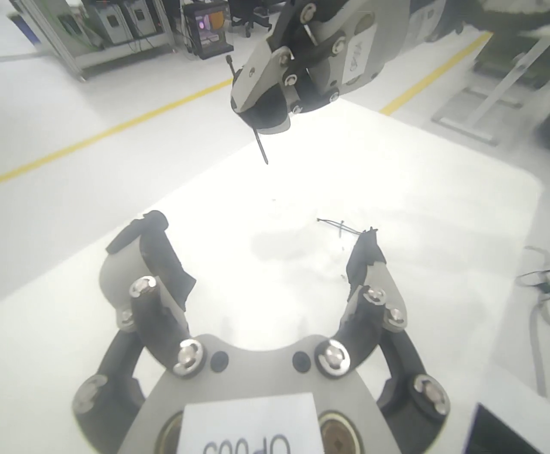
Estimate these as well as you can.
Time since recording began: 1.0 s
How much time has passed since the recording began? 1.0 s has passed since the recording began.
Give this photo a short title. Two robot grippers over a white table
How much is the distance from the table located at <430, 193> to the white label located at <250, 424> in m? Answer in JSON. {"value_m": 0.542}
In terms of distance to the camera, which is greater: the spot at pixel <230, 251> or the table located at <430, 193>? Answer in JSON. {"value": "table located at <430, 193>"}
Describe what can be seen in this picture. Two grey and black robot grippers are over a white table with thin black strips, in a room with a pale floor, a yellow floor line and equipment in the background.
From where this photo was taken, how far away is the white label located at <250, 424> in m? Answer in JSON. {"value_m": 0.047}
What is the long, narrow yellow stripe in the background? It is a line marked on the floor.
